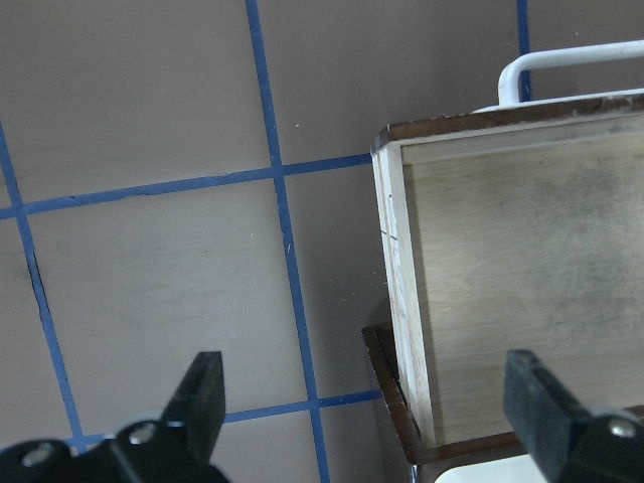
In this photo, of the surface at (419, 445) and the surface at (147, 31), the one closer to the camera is the surface at (419, 445).
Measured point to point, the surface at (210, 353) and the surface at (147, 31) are 37 cm apart.
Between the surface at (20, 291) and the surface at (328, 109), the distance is 34 cm.
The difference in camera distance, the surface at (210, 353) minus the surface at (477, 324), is -20 cm.
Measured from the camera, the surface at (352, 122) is 43 cm away.
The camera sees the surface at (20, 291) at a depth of 44 cm.
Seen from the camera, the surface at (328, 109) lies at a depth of 43 cm.
